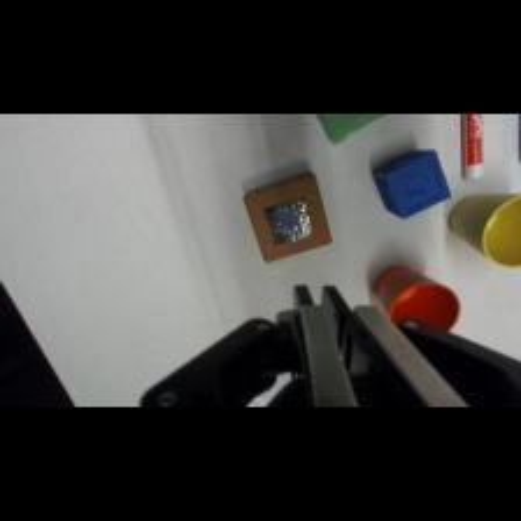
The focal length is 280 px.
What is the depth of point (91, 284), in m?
0.428
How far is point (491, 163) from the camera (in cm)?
35.0
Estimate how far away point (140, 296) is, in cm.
43.1
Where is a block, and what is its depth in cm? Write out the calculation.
Position in the image: (412, 182)
Edges: (402, 158), (424, 210)
Size in the image = √((424 - 402)² + (210 - 158)²) = 56 px
Physical size ≈ 6.4 cm
Depth = focal length × physical size / size in the image = 280 × 6.4 / 56 = 32.0 cm
